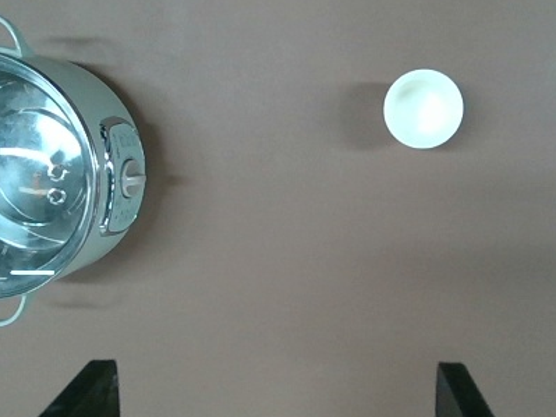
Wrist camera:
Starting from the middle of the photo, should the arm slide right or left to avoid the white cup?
left
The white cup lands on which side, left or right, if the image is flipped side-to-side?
left
